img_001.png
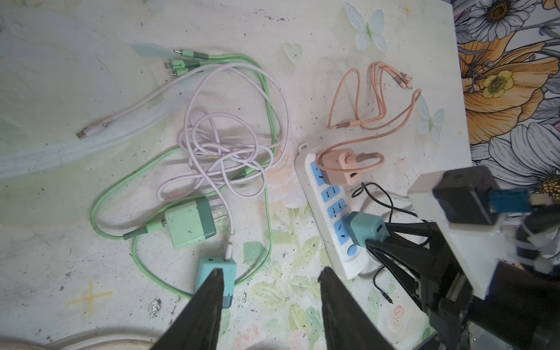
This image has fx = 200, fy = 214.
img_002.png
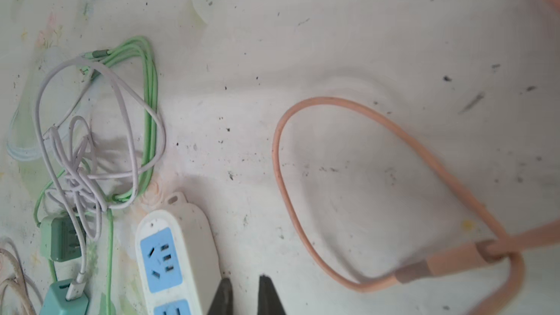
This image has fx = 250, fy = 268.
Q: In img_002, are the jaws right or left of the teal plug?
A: Right
